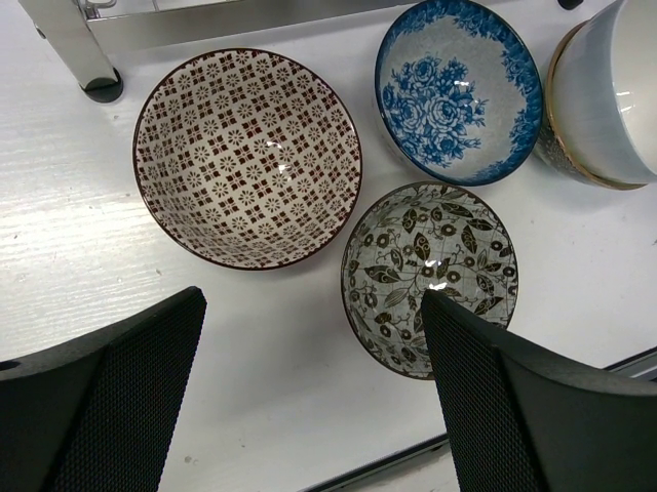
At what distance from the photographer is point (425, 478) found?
284mm

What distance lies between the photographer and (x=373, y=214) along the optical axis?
0.233 meters

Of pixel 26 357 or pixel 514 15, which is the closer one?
pixel 26 357

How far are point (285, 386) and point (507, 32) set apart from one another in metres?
0.275

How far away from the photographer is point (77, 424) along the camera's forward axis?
3.01 inches

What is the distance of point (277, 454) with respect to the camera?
0.261 meters

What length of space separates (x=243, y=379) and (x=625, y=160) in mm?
270

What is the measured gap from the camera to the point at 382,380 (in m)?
0.282

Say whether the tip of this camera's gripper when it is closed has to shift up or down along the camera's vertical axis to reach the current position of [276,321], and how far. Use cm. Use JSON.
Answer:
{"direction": "down", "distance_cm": 3.0}

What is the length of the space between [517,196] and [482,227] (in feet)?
0.284

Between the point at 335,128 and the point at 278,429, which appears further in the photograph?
the point at 278,429

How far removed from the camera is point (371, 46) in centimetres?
28.9

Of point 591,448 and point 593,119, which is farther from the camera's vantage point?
point 593,119

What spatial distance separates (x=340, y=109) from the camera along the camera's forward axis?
0.712 ft

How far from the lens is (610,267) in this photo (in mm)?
341

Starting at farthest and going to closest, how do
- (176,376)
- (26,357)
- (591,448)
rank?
1. (176,376)
2. (26,357)
3. (591,448)

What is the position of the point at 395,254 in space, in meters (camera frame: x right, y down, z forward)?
(0.048, 0.004, 0.280)

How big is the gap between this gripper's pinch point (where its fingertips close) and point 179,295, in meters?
0.046

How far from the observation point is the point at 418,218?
27.0 cm

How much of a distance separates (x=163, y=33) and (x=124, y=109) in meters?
0.069

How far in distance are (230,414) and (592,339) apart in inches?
11.64

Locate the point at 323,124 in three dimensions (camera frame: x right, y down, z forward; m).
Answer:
(-0.002, -0.071, 0.229)

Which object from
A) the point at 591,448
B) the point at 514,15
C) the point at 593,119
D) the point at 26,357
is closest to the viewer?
the point at 591,448

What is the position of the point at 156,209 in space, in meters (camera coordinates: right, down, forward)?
(-0.081, -0.019, 0.191)

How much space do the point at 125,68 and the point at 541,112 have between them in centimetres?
26.7

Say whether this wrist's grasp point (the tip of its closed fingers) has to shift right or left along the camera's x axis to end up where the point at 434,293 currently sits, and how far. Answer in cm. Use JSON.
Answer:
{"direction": "right", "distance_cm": 4.3}

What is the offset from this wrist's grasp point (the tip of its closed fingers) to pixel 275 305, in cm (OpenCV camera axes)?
(-2.8, 2.0, 11.7)
